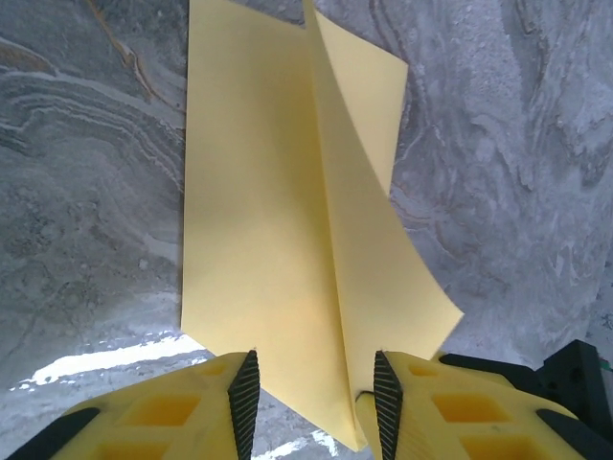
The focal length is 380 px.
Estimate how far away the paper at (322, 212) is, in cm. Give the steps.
Actual size ≈ 17.1 cm
Edge pixels: (319, 427), (326, 19)
Apparent size = √((326 - 319)² + (427 - 19)²) = 408 px
Depth = focal length × actual size / apparent size = 380 × 17.1 / 408 = 15.9 cm
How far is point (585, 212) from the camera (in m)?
0.41
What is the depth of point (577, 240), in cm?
41.2
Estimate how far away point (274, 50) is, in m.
0.12
